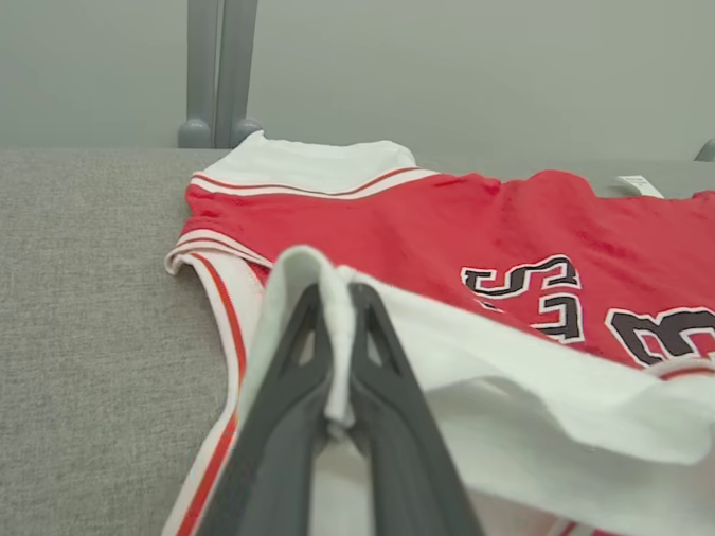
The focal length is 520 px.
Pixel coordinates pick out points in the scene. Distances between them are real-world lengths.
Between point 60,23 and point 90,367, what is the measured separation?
474mm

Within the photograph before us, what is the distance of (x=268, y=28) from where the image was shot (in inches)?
23.05

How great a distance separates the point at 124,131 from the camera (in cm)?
59.8

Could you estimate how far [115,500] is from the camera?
0.489ft

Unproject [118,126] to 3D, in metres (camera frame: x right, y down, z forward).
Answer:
(-0.282, -0.167, 0.590)

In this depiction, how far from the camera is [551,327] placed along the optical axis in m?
0.242

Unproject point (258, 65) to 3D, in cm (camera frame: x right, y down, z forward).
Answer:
(-11.8, -24.3, 61.1)

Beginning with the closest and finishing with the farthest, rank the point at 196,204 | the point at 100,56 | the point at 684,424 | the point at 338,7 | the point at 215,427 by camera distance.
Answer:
the point at 684,424 < the point at 215,427 < the point at 196,204 < the point at 100,56 < the point at 338,7

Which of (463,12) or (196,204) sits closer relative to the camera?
(196,204)

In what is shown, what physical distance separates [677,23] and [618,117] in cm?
15.7

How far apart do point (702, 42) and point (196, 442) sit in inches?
40.07

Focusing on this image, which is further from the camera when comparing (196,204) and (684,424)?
(196,204)

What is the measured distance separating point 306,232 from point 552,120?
71.4 cm

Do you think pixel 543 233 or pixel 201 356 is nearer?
pixel 201 356

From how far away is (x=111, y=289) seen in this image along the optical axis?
0.691 feet

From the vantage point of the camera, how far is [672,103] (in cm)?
93.0

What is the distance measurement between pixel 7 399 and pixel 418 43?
2.091 ft

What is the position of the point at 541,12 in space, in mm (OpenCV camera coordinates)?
(248, -345, 707)

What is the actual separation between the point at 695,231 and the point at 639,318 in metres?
0.146

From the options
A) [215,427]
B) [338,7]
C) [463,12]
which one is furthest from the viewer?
[463,12]

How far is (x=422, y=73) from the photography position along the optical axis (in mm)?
699

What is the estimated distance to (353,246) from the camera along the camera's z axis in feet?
0.850

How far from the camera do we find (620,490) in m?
0.115
